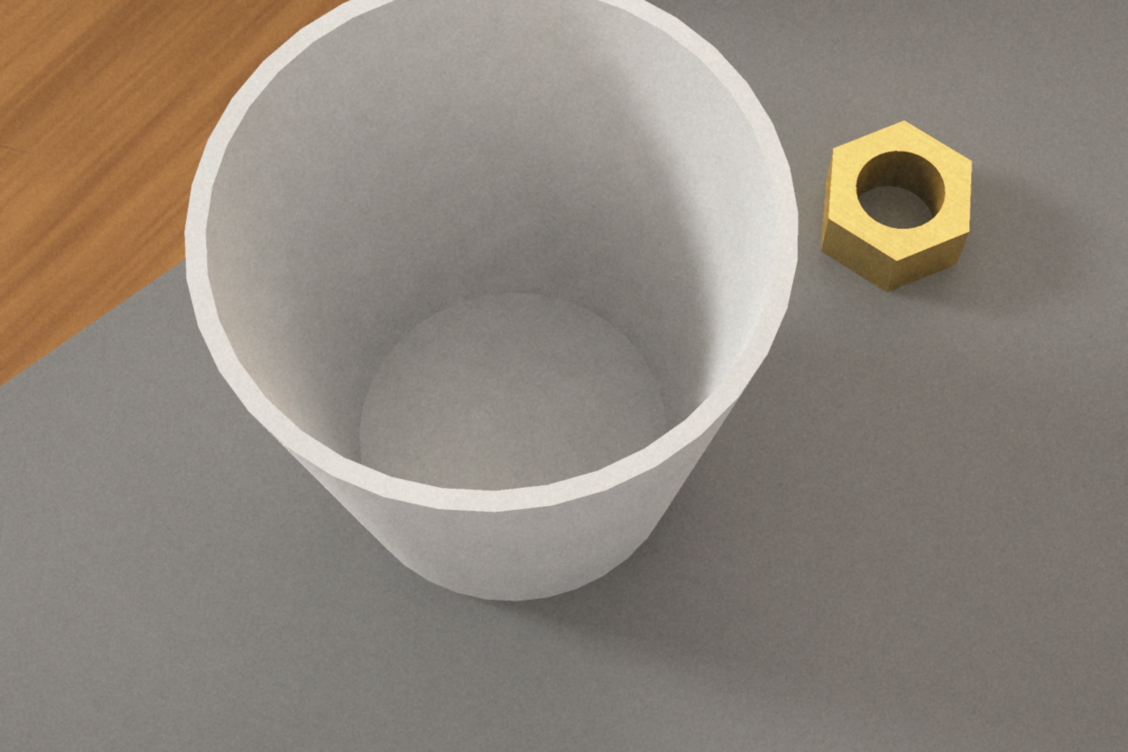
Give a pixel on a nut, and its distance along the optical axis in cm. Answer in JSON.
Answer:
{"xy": [913, 173], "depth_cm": 37.1}

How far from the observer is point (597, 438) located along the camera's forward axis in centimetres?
35.4

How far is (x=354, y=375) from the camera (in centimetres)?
35.0

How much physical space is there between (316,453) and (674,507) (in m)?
0.102

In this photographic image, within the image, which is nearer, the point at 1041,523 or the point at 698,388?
the point at 698,388

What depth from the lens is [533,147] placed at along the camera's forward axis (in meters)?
0.329

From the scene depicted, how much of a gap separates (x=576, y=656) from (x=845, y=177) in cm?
10.1

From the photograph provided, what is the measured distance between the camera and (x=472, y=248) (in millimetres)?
352

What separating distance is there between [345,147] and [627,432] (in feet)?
0.252

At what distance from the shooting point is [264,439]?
35.9 cm

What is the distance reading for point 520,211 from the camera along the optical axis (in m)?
0.344

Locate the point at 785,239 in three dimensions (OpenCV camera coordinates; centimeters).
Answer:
(3.2, -1.9, 27.9)

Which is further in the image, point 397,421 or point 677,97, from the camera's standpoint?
point 397,421

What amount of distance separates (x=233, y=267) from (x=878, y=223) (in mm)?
127

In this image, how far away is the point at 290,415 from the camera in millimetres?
296

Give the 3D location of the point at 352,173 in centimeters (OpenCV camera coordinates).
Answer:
(-3.4, -3.3, 32.0)

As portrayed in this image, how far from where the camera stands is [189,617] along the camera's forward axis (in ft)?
1.134

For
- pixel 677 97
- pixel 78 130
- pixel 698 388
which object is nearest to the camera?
pixel 677 97
